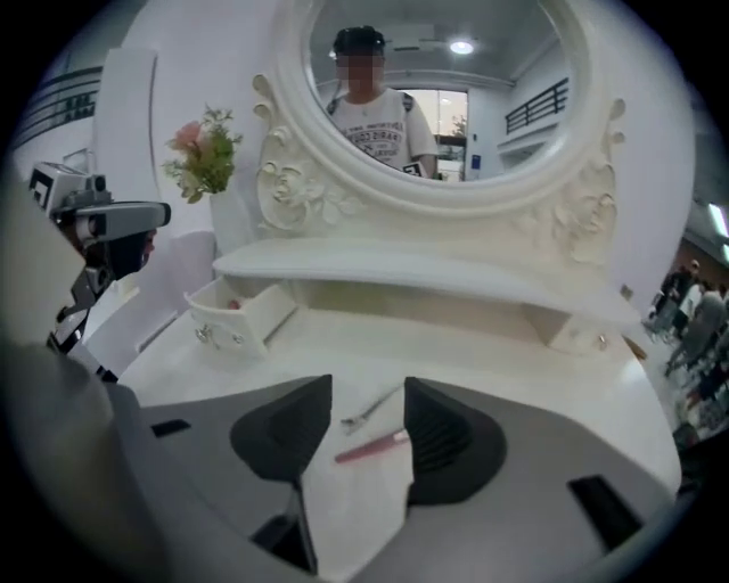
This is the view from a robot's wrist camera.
i need the depth for point x=371, y=298
Tell me briefly.
=> Looks like 11.6 in.
Is point x=337, y=277 less than 20 in away from where the picture was taken? True or false?
=> True.
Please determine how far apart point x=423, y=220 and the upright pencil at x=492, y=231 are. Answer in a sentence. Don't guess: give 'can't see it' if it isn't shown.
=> can't see it
Where in the image can you see the pink pencil? Don't guess: give 'can't see it' if it isn't shown.
=> x=370, y=446
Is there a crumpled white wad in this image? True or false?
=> False.
